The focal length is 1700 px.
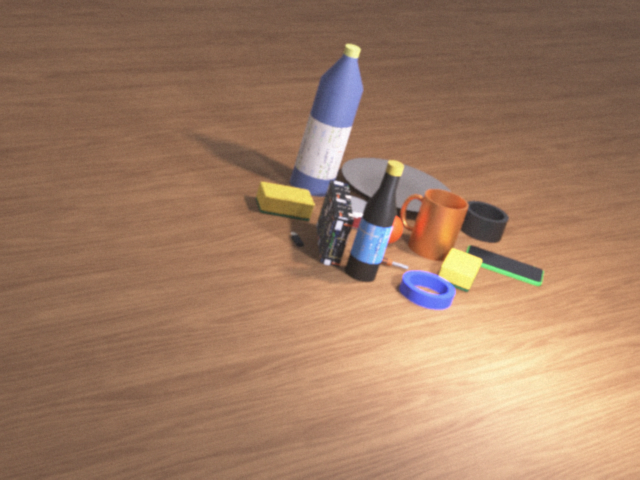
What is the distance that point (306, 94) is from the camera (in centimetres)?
396.7

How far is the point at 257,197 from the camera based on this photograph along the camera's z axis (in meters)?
3.326

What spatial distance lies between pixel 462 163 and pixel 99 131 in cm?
87.7

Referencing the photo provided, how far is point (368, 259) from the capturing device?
122.84 inches

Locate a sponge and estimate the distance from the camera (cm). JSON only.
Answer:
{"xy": [460, 269], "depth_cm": 322.9}

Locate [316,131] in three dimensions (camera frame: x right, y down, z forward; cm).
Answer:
(-0.7, -21.7, 338.6)

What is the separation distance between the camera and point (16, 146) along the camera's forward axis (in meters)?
3.247

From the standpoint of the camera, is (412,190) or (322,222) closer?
(322,222)

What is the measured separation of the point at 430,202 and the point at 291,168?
1.248 ft

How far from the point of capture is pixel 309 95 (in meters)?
3.966

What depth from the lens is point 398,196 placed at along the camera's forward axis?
3.552m

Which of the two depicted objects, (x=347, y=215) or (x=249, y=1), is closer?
(x=347, y=215)

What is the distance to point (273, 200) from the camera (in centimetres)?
327.9

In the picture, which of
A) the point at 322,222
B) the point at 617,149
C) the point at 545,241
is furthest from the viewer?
the point at 617,149

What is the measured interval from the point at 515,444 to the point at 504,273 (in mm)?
653

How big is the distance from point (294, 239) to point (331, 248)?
0.093 meters

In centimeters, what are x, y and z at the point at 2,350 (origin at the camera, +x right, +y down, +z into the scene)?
(-48.1, 16.7, 256.8)

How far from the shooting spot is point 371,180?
358.9cm
